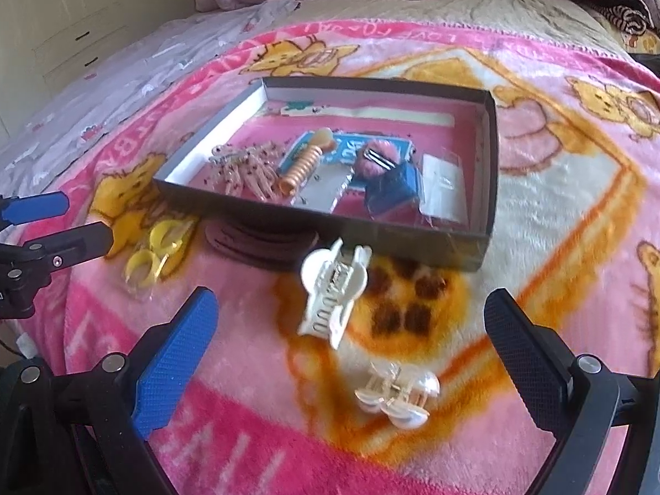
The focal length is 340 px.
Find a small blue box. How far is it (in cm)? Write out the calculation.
Location: (395, 188)
Edges: (365, 199), (420, 177)
Apparent span = √((420 - 365)² + (199 - 177)²) = 59 px
True span ≈ 4.5 cm
Distance from the camera = focal length · true span / apparent span = 340 · 4.5 / 59 = 25.9 cm
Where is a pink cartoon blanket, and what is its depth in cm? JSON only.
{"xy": [634, 241], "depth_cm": 22.1}
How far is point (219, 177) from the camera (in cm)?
29.8
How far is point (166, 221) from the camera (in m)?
0.281
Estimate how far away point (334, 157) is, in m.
0.341
